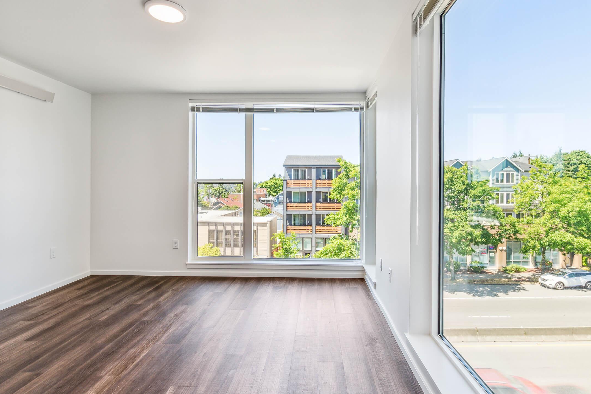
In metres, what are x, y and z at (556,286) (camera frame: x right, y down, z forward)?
(0.89, 0.30, 1.03)

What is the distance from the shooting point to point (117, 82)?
3.81m

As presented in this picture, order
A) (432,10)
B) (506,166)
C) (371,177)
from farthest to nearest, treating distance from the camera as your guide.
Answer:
(371,177) > (432,10) > (506,166)

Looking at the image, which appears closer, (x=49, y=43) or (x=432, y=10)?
(x=432, y=10)

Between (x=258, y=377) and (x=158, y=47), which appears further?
(x=158, y=47)

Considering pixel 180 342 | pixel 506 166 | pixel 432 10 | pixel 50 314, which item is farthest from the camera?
pixel 50 314

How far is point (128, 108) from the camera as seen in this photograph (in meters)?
4.26

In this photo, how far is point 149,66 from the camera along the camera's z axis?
10.8ft

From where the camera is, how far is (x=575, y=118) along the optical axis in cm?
93

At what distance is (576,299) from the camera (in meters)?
0.94

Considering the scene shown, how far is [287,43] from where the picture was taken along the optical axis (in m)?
2.69

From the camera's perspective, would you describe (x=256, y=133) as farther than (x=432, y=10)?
Yes

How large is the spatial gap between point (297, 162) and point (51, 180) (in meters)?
2.93

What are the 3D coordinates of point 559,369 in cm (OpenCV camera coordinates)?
(87, 57, 100)

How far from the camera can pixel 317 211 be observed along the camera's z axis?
429 centimetres

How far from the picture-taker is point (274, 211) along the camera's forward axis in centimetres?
432

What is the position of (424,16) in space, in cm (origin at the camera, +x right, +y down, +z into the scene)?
(81, -113, 190)

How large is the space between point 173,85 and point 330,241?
2.86m

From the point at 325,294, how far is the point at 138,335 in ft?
6.15

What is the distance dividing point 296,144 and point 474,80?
2.87 m

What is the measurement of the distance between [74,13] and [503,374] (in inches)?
134

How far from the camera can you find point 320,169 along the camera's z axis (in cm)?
426

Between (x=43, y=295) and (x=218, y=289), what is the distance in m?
1.89
